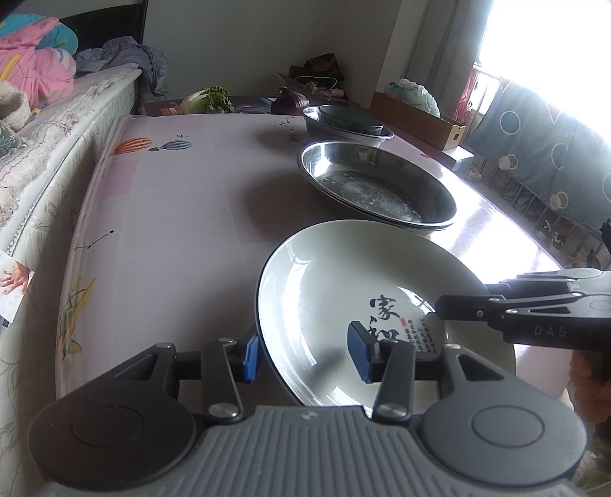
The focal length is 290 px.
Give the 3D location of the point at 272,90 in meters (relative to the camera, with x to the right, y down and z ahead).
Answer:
(-0.249, -1.204, 1.745)

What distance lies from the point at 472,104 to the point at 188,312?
3.055 meters

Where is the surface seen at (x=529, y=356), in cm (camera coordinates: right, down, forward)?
(21.4, 9.2, 20.2)

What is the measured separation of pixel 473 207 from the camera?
0.415 m

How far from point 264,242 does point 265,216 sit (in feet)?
0.123

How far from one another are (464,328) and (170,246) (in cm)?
23.7

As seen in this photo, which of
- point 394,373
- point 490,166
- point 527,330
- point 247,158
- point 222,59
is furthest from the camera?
point 490,166

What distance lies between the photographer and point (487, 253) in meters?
0.318

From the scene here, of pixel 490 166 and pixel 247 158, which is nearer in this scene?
pixel 247 158

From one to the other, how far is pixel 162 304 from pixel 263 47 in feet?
6.451

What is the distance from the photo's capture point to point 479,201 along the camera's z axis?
1.462 ft

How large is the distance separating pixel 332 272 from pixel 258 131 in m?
0.350

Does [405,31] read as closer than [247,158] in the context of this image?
No

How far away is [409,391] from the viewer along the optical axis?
0.223 ft

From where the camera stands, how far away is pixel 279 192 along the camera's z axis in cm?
30.6

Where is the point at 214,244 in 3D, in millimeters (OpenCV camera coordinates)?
(-77, -14, 225)

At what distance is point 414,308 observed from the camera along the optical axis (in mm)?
203

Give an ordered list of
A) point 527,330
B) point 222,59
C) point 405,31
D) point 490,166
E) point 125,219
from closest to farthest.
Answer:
point 527,330 < point 125,219 < point 405,31 < point 222,59 < point 490,166

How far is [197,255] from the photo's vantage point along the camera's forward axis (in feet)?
0.694

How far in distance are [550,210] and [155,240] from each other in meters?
2.622

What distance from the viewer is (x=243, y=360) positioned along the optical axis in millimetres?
99

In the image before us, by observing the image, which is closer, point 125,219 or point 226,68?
point 125,219

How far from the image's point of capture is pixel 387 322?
0.190m
